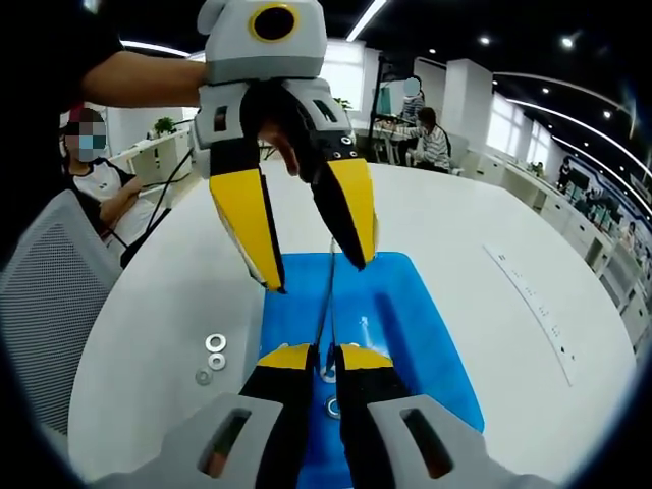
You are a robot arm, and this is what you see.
- lens-to-thin tweezers seen at (x=330, y=296) distance (cm): 20.0
- camera depth of the blue container seen at (x=406, y=325) (cm): 16.9
- measured depth of the point at (x=464, y=243) (cm): 31.2
- measured depth of the point at (x=342, y=257) (cm): 18.4
- depth at the point at (x=433, y=234) (cm): 32.6
- viewer distance to the point at (x=256, y=293) (cm): 20.8
- camera depth of the point at (x=250, y=303) (cm): 19.8
